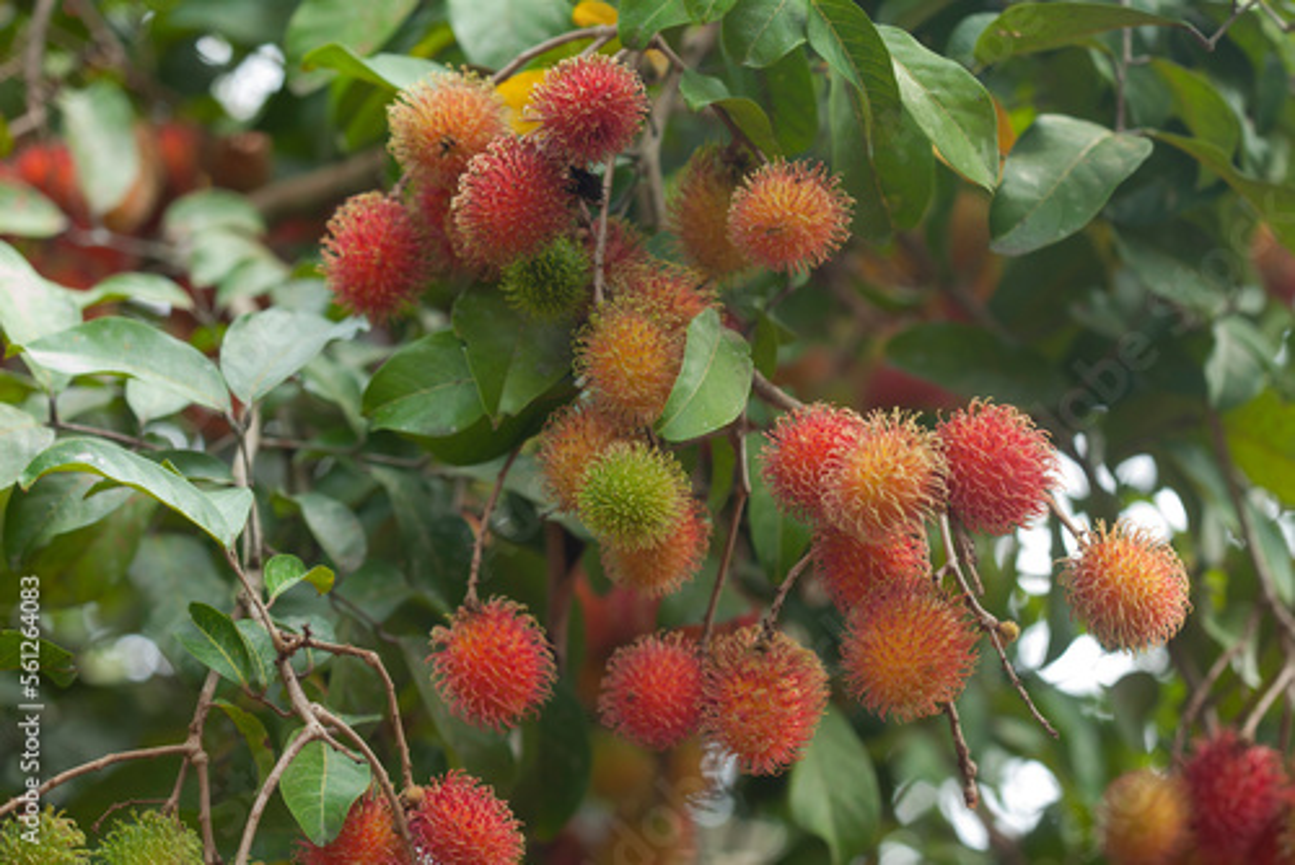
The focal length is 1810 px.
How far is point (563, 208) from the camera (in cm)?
67.6
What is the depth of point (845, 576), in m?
0.648
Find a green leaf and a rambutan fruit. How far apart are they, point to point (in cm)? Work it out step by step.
Green leaf: pixel (141, 480), depth ≈ 61.8 cm
Rambutan fruit: pixel (762, 697), depth ≈ 64.5 cm
Gap in the image plane ≈ 22.8 cm
Depth gap = 64.5 - 61.8 = 2.7 cm
Distance = sqrt(gap in the image plane^2 + depth gap^2) = sqrt(22.8^2 + 2.7^2) = 23.0 cm
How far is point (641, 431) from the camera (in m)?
0.667
